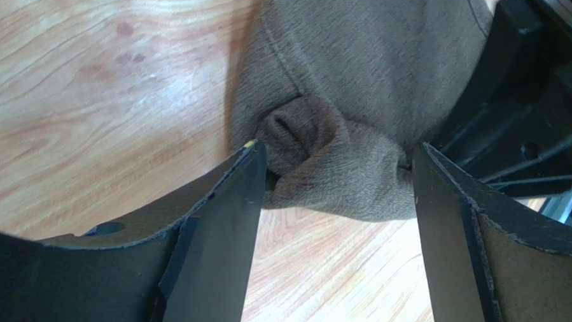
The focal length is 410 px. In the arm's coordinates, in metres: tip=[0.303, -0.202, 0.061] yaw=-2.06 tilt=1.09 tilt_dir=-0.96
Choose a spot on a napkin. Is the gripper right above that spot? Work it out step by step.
Napkin: at (335, 156)
Going straight down, the gripper lands at: (262, 146)
Error right in the image: about 0.020 m
Error up in the image: about -0.003 m
Image right, in the arm's axes = (cos(yaw), sin(yaw)) = (cos(-2.06), sin(-2.06)) = (-0.470, -0.883)
Image up, in the arm's axes = (-sin(yaw), cos(yaw)) = (0.883, -0.470)
Move = error right * image right + error up * image up = 0.020 * (-0.470, -0.883) + (-0.003) * (0.883, -0.470) = (-0.012, -0.016) m
Target = tip + move = (0.303, -0.202) + (-0.012, -0.016) = (0.291, -0.218) m
Length of the move = sqrt((-0.012)^2 + (-0.016)^2) = 0.02000 m
Lined up (within 0.02 m)? 0.02000 >= 0.02, so no
